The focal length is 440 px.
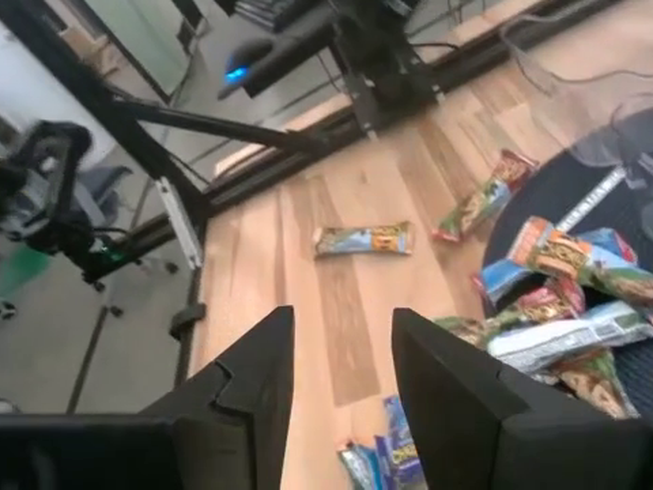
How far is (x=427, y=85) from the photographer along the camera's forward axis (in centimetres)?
63.9

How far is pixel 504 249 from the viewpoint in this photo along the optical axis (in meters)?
0.43

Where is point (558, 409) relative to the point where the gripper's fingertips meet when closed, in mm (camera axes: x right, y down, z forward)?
(27, 3, -48)

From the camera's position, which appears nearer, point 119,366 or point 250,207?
point 250,207

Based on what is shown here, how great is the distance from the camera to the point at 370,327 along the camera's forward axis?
445mm

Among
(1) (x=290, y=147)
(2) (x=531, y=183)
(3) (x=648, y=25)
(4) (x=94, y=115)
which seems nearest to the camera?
(2) (x=531, y=183)

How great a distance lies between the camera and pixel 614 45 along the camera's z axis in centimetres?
53.9

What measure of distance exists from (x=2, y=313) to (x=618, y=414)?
12.572 feet

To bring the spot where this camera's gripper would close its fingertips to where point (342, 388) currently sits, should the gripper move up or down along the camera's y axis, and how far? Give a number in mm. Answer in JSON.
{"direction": "down", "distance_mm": 115}

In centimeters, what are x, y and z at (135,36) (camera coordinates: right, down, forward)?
(-190.4, -208.0, 428.6)

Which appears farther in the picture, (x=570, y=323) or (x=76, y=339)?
(x=76, y=339)

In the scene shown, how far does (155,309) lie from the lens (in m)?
2.20

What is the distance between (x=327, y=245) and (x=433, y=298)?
0.505 ft

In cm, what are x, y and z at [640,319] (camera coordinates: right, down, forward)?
(21.7, 5.2, 31.7)

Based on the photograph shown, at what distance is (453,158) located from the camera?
0.55 metres

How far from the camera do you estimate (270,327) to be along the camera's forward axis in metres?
0.09

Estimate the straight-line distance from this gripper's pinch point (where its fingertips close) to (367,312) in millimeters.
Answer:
355

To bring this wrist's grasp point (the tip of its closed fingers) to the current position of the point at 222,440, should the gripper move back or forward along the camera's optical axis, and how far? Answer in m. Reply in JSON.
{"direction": "back", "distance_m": 0.063}

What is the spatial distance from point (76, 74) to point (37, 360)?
2504 millimetres

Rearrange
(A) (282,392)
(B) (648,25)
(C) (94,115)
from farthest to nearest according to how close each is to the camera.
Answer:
(C) (94,115)
(B) (648,25)
(A) (282,392)

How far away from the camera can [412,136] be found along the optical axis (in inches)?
24.54

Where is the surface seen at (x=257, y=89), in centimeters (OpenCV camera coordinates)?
(-15.4, -34.7, 97.8)

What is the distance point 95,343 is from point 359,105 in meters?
2.17

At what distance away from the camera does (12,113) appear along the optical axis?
345.9 cm

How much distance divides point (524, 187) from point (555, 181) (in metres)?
0.03

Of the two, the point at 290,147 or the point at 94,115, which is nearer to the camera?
the point at 94,115

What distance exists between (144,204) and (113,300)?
0.89 m
